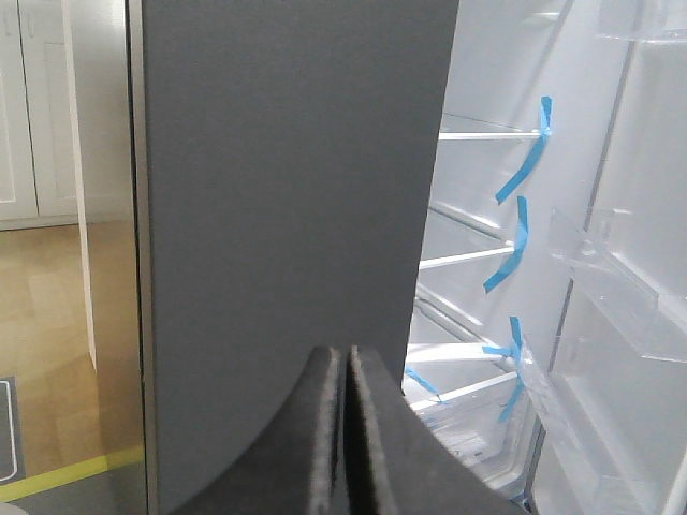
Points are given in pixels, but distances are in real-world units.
The estimated distance from point (x=3, y=388) to point (x=636, y=485) is 165.5 cm.
The distance from the camera to point (x=3, y=388) is 158.9 cm.
The scene depth at point (x=657, y=222) is 89.1 cm.
Point (x=357, y=289) has a depth from the camera of 77.8 cm.
